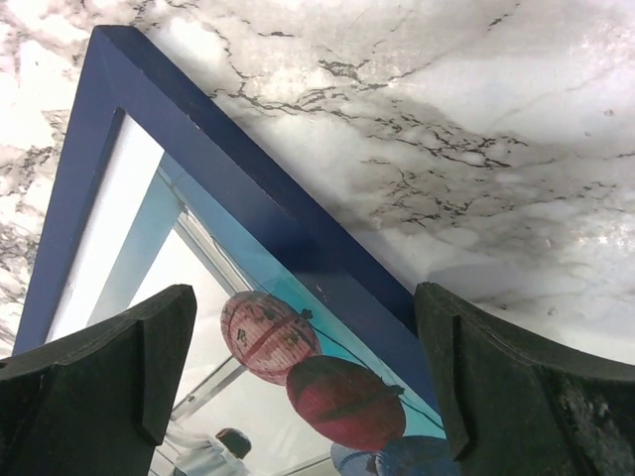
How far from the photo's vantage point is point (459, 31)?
113 millimetres

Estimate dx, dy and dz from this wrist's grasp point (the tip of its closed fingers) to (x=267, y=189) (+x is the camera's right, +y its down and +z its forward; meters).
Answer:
(-0.014, -0.039, -0.002)

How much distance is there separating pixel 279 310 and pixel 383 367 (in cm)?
5.4

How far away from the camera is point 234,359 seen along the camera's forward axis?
0.223 m

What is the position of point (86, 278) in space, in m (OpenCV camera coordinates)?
(-0.151, 0.025, 0.250)

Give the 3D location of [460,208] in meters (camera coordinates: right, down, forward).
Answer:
(0.049, -0.011, 0.135)

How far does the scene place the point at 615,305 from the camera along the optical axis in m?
0.128

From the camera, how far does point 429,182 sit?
136mm

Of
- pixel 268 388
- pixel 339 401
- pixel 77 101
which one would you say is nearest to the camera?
pixel 77 101

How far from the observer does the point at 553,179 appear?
0.119 meters

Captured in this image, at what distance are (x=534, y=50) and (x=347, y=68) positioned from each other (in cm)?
5.6

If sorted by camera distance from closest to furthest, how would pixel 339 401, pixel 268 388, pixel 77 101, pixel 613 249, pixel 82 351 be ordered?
pixel 82 351, pixel 613 249, pixel 77 101, pixel 339 401, pixel 268 388

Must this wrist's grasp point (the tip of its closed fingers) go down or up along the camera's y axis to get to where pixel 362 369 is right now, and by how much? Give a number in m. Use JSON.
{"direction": "down", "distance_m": 0.040}

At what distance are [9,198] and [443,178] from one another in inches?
10.81

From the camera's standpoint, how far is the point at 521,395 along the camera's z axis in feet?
0.234

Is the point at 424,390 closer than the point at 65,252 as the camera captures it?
Yes

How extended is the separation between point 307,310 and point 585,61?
134mm

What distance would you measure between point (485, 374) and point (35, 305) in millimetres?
308

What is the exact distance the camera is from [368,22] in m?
0.121

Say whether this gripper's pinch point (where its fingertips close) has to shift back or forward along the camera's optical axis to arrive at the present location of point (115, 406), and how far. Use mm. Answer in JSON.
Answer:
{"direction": "back", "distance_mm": 58}

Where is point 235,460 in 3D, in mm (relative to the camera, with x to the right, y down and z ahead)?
(-61, 160, 280)

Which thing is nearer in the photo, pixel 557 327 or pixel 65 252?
pixel 557 327

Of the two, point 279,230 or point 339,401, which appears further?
point 339,401

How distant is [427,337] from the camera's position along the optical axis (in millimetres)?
135

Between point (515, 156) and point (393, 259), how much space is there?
5.8 cm

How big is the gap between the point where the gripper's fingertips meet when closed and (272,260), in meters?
0.031

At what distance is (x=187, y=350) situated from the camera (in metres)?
0.139
